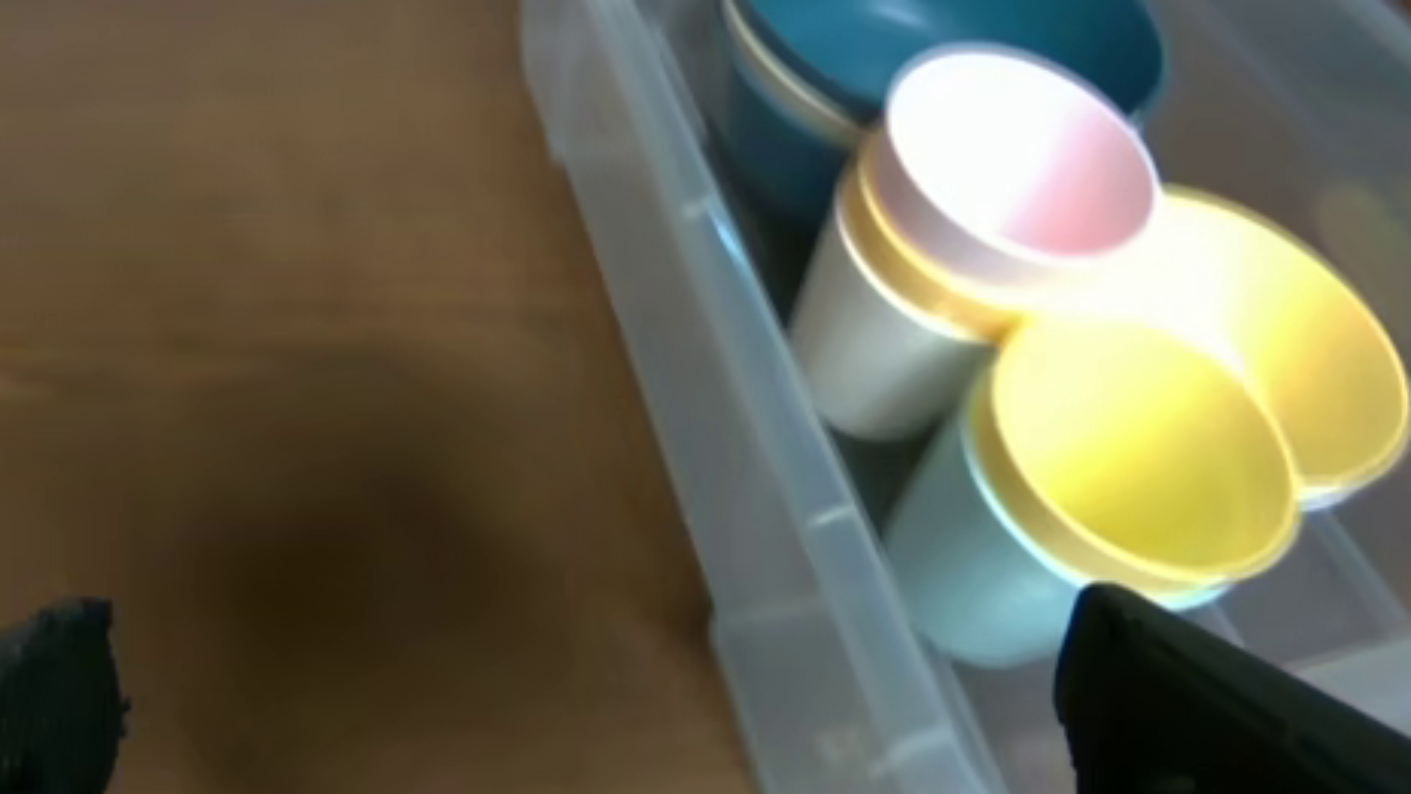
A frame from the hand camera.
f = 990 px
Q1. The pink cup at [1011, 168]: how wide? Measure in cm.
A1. The pink cup at [1011, 168]: about 7.1 cm.

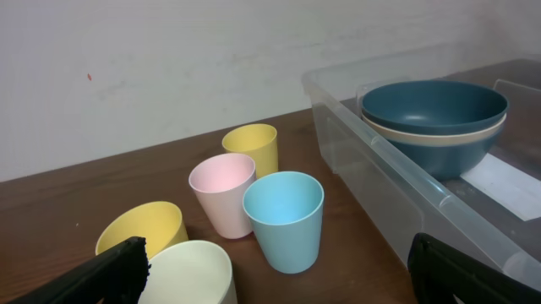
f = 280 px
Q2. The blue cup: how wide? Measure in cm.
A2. The blue cup: about 6.4 cm.

